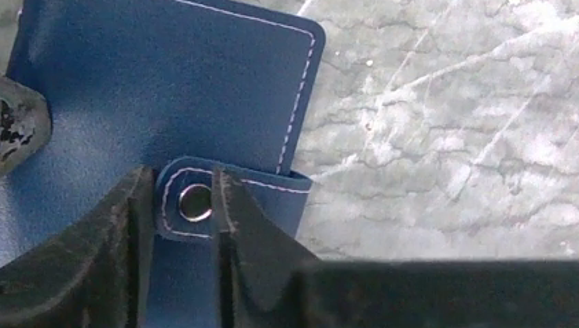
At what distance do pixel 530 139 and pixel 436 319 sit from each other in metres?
0.178

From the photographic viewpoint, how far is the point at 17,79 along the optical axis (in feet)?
0.452

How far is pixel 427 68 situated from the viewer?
0.180 meters

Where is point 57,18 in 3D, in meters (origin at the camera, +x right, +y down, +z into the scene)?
(-0.056, -0.035, 0.136)

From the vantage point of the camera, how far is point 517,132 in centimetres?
19.7

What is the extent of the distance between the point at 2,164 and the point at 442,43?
0.412 ft

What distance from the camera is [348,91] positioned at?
0.175 meters

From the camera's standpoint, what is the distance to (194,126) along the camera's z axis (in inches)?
6.04

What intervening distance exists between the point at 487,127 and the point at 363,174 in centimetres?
4.2

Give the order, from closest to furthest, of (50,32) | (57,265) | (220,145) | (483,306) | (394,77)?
(483,306)
(57,265)
(50,32)
(220,145)
(394,77)

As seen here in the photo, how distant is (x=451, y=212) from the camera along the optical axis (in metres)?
0.198

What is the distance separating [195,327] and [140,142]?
2.18 inches

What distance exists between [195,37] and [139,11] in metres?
0.016

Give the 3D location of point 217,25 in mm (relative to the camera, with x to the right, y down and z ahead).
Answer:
(-18, -35, 149)

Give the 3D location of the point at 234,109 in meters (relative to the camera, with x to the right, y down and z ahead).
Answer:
(-0.015, -0.014, 0.156)

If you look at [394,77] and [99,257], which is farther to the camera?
[394,77]

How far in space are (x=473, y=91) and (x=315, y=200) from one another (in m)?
0.058

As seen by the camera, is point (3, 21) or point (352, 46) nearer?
point (3, 21)

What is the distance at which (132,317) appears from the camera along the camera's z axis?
13.7 cm

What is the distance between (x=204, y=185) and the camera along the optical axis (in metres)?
0.154

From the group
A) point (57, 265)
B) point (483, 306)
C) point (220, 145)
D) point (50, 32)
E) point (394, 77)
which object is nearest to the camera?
point (483, 306)

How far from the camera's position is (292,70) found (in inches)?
6.30

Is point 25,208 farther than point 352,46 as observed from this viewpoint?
No
